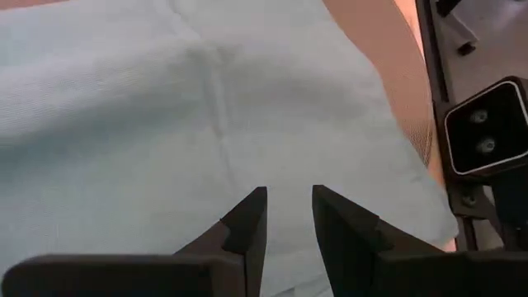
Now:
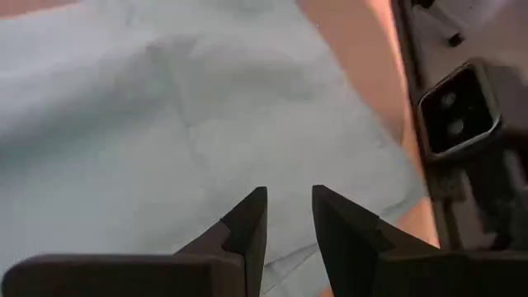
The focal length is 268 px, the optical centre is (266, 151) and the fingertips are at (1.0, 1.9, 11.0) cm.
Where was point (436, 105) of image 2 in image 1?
[463, 119]
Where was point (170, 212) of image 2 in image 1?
[190, 218]
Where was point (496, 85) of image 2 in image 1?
out of view
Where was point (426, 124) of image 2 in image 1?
[451, 139]
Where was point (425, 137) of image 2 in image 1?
[449, 153]
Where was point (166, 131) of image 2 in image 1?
[197, 138]
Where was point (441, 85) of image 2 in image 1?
[471, 100]
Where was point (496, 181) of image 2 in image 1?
[525, 202]
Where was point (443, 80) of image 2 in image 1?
[473, 95]
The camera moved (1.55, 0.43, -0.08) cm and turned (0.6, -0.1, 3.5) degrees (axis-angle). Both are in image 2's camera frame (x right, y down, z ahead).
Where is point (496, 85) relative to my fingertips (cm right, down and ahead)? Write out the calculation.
Match in image 1: out of view, so can't triangulate
Depth ~ 13.4 cm
Right of the camera ~ 11.7 cm
Down from the camera ~ -3.3 cm
Offset = (right, down, depth) - fingertips = (11.7, -3.3, 13.4) - (1.0, 1.9, 11.0) = (10.7, -5.2, 2.4) cm
Between the fingers? no
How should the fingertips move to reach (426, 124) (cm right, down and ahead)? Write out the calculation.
Match in image 1: (451, 139)
Lens distortion: small
Corrected for the turn = (451, 139) rotated by (-0.6, 0.1, -3.5) degrees = (451, 131)
Parallax in x = 451 - 426 = 25 px
Pixels from centre = 451 - 266 = 185 px
Depth = (focal length * move right - pixels from centre * move ahead) / parallax = (268 * 1.55 - 185 * (-0.08)) / 25 = (415.4 - (-14.8)) / 25 = 430.2 / 25 = 17.2 cm
Right of the camera = (x - centre x) * depth / focal length = (426 - 266) * 17.2 / 268 = 10.3 cm
Down from the camera = (y - centre y) * depth / focal length = (124 - 151) * 17.2 / 268 = -1.7 cm
Offset = (right, down, depth) - fingertips = (10.3, -1.7, 17.2) - (1.0, 1.9, 11.0) = (9.3, -3.6, 6.2) cm
Between the fingers? no
